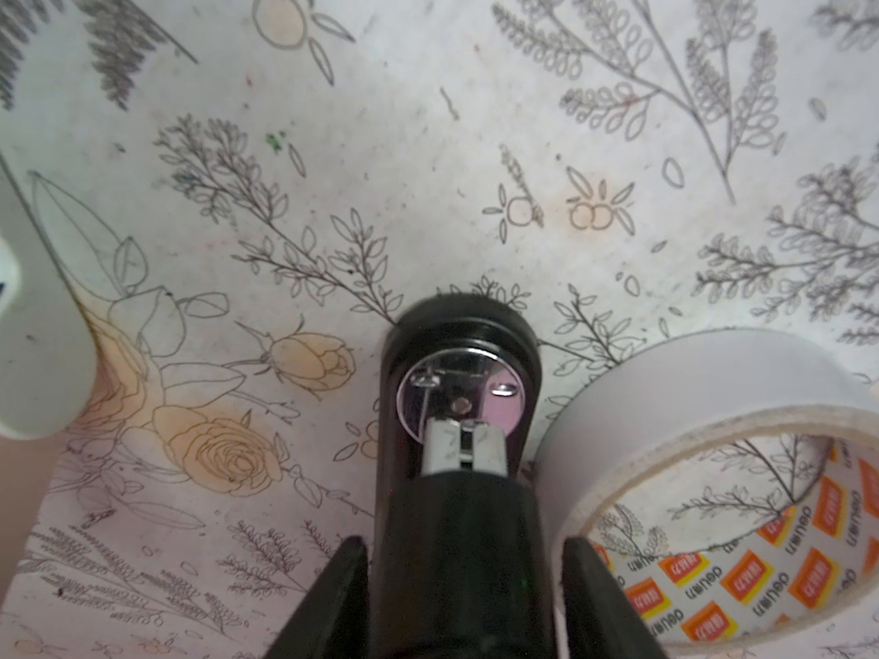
Distance from the claw tips to the tape roll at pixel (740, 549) is estimated at four inches.
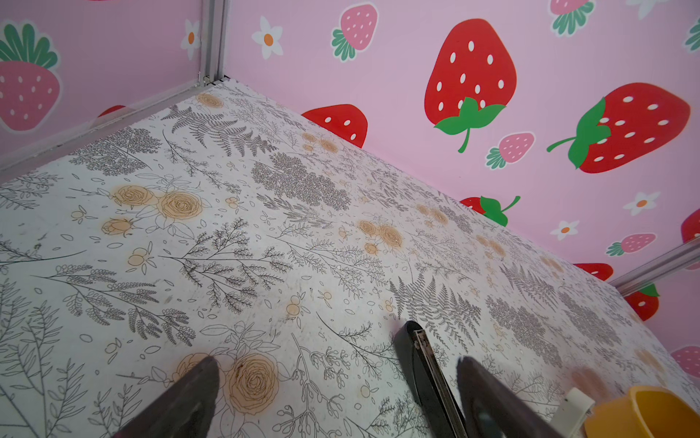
Distance from the claw tips to the yellow bowl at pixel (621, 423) is estimated at fifteen inches.
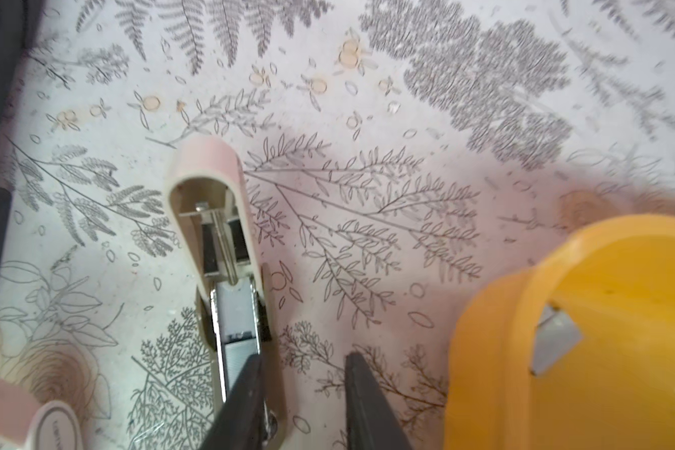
Distance from the claw tips to the yellow tray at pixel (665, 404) is estimated at six inches.
